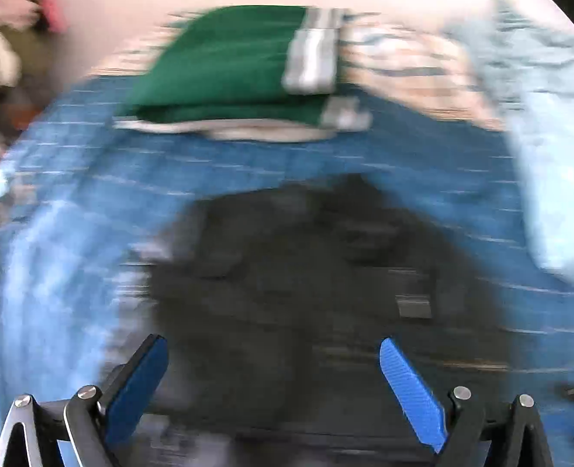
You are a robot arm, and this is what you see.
- What's the range from the camera to pixel (352,328)? I need it in cm. Return JSON.
- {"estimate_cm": 26.9}
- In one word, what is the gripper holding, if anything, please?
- Nothing
- how far away is the spot at (315,276) from the camera in this shot
I need it in cm. Return JSON.
- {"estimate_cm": 29.5}
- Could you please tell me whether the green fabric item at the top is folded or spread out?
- Neatly folded
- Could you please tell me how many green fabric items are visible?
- There is one green fabric item.
